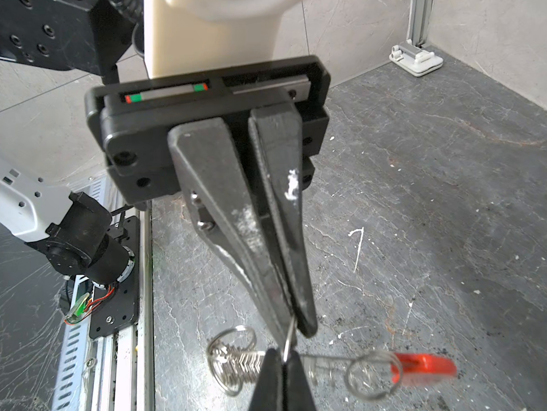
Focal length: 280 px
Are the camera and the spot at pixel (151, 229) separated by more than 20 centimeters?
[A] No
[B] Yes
B
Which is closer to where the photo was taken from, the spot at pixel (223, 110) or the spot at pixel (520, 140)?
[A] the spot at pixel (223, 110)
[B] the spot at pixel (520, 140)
A
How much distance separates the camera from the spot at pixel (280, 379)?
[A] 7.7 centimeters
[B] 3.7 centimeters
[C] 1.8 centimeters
A
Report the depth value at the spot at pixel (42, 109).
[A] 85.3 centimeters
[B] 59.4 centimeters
B
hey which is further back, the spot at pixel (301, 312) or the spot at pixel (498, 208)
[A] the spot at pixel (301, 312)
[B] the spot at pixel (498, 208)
B
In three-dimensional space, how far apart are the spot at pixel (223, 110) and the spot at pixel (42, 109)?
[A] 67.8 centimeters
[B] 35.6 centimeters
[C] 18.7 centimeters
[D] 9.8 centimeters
A
